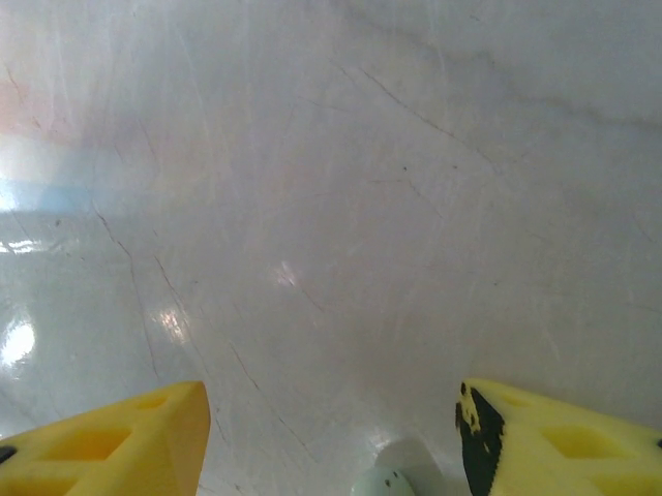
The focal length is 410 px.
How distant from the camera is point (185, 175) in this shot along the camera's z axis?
142 millimetres

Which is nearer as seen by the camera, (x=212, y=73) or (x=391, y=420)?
(x=391, y=420)

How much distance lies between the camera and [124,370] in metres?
0.162

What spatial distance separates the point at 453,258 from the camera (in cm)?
9.6

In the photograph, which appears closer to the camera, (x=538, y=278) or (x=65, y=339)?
(x=538, y=278)

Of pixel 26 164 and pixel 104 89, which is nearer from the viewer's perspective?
pixel 104 89

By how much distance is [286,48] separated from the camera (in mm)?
120

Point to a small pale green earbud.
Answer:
(381, 483)

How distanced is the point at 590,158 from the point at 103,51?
0.589 feet

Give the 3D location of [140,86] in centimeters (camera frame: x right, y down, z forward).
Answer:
(-7.1, -6.3, 15.4)

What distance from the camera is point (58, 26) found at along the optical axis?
0.602 ft

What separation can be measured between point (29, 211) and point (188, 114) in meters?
0.119

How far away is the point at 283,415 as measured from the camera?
0.400 ft

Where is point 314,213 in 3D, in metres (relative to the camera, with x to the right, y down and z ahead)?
(-0.003, -0.010, 0.116)

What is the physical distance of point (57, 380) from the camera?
189 millimetres

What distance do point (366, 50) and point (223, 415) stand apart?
0.394 feet

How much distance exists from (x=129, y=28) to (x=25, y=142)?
0.092m

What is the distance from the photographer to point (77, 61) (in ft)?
0.578
